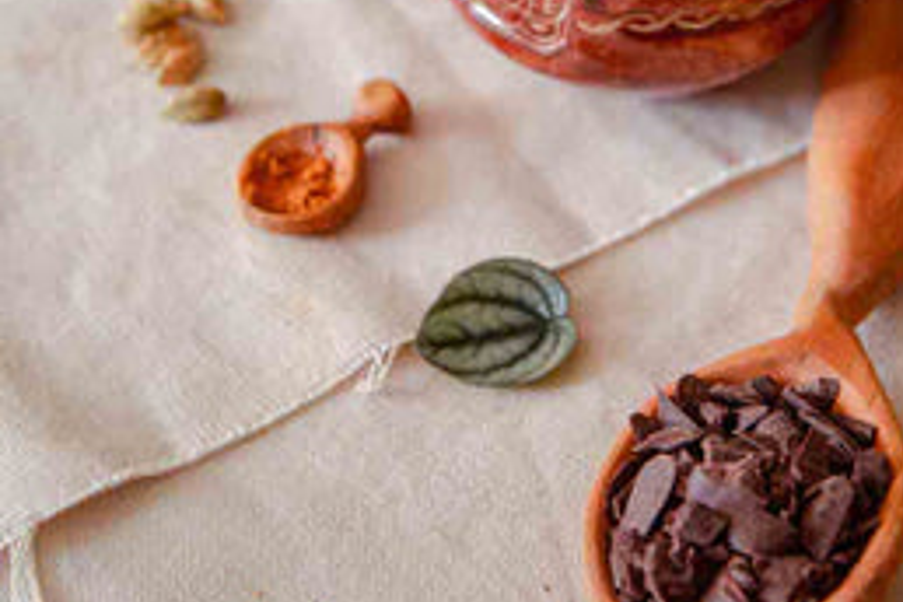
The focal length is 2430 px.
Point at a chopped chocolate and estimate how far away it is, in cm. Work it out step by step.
Position in the image: (740, 505)
Edges: (617, 589), (866, 421)
Size in pixels = sqrt((866 - 617)^2 + (589 - 421)^2) = 300 px
Real size ≈ 5.7 cm
Distance from the camera = focal length * real size / size in pixels = 2430 * 5.7 / 300 = 46.2 cm
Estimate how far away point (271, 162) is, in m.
0.551
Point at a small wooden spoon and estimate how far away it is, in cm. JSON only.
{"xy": [845, 274], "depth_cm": 50.5}
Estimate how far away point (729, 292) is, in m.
0.529
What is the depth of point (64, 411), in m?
0.506
